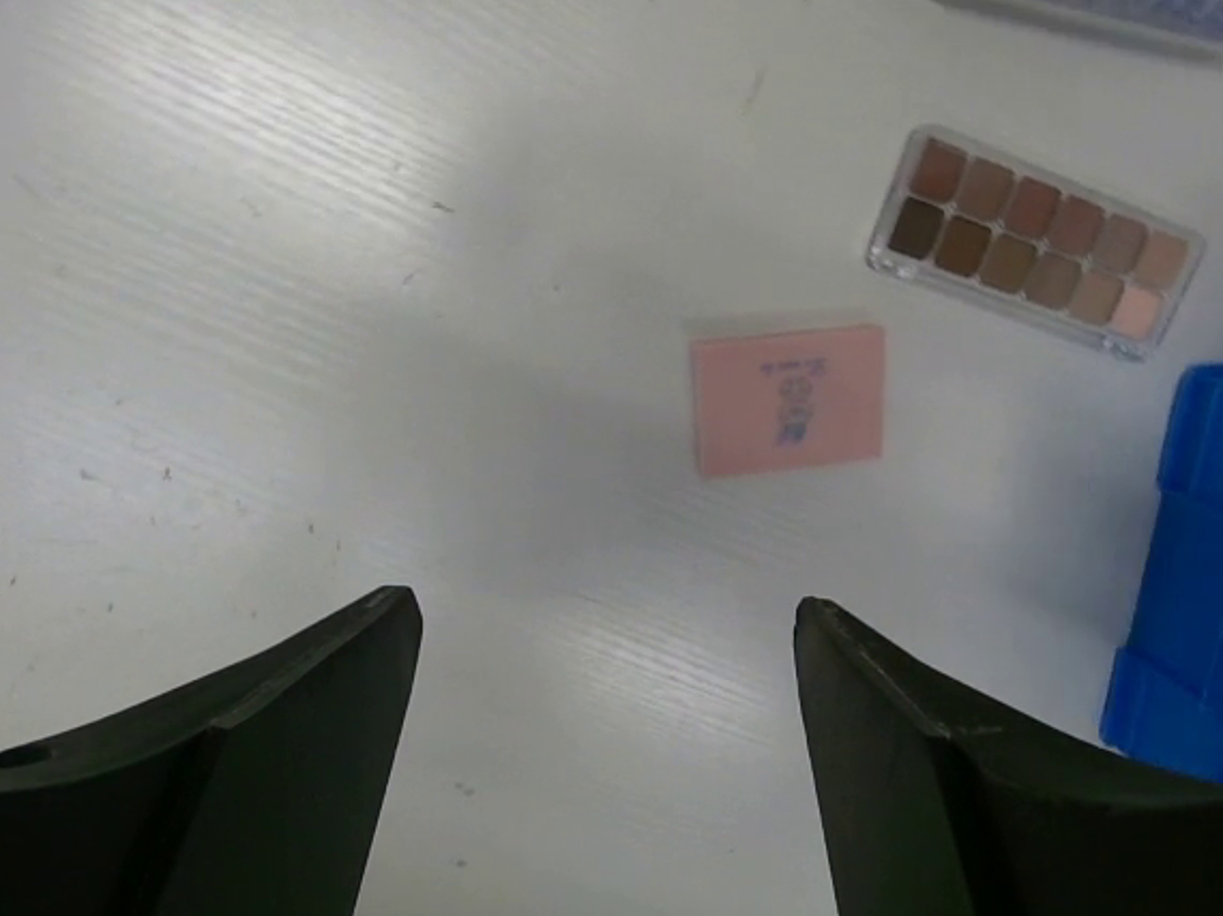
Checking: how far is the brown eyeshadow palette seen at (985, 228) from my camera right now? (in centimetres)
31.0 centimetres.
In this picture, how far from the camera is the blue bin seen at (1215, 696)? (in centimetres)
34.5 centimetres.
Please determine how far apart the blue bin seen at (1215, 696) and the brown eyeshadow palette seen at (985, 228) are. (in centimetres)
21.5 centimetres.
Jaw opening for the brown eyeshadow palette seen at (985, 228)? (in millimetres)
51 millimetres.
